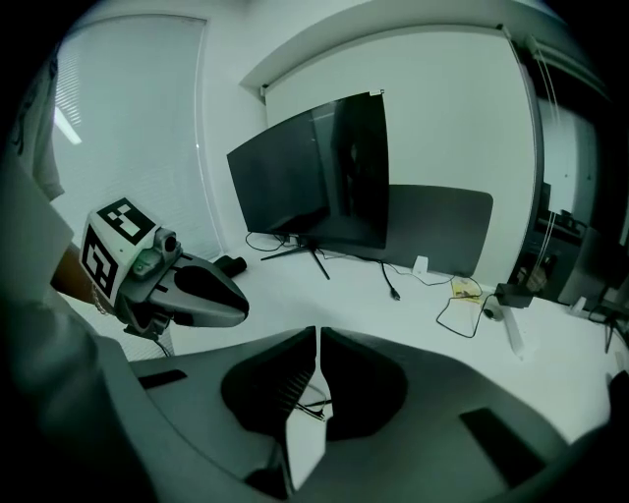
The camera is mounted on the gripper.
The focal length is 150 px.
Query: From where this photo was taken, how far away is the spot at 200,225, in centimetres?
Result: 72.1
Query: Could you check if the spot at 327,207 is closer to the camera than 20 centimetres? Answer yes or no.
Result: No
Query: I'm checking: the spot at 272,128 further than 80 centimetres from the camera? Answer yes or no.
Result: No
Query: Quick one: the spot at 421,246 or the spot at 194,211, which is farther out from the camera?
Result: spot at 194,211
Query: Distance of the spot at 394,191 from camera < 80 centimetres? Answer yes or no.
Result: Yes
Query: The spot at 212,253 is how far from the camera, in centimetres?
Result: 81.3
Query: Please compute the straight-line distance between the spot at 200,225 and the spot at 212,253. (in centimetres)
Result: 18.9
